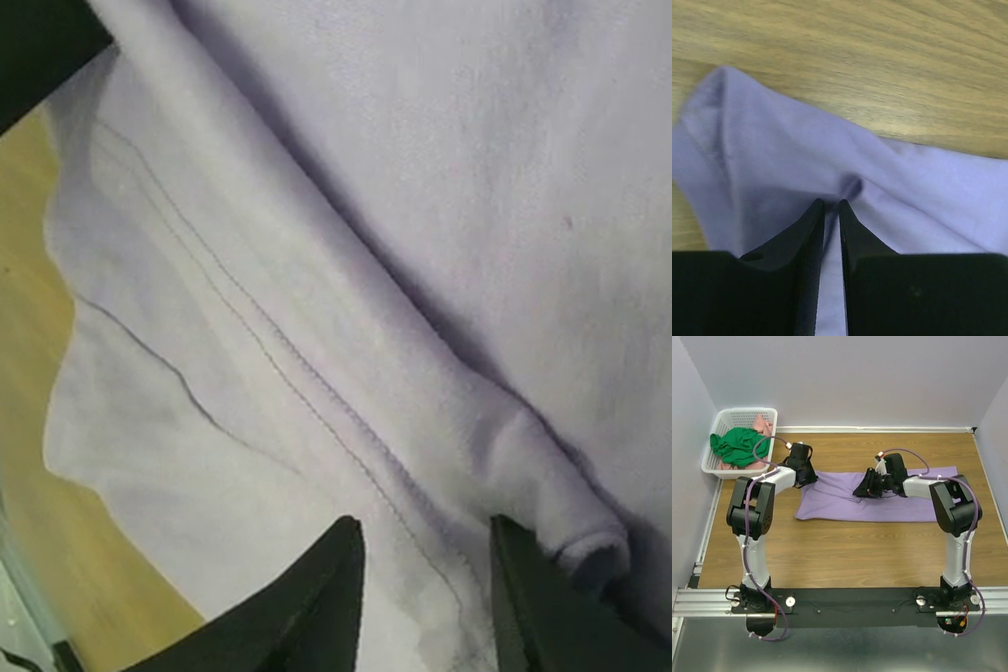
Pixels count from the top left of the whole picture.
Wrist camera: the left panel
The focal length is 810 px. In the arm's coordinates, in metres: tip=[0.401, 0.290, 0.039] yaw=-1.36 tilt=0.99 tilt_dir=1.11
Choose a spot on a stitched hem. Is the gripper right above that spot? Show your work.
Stitched hem: at (265, 362)
Going straight down, the gripper lands at: (446, 523)
Error right in the image ≈ -0.064 m
Error up in the image ≈ 0.019 m
Image right, in the arm's axes = (cos(yaw), sin(yaw)) = (cos(-1.36), sin(-1.36)) = (0.209, -0.978)
Image up, in the arm's axes = (-sin(yaw), cos(yaw)) = (0.978, 0.209)
Move = error right * image right + error up * image up = -0.064 * (0.209, -0.978) + 0.019 * (0.978, 0.209) = (0.005, 0.067) m
Goal = tip + move = (0.401, 0.290) + (0.005, 0.067) = (0.406, 0.357) m
Length of the move = sqrt(0.005^2 + 0.067^2) = 0.067 m
Lined up (within 0.02 m)? 0.067 >= 0.02, so no
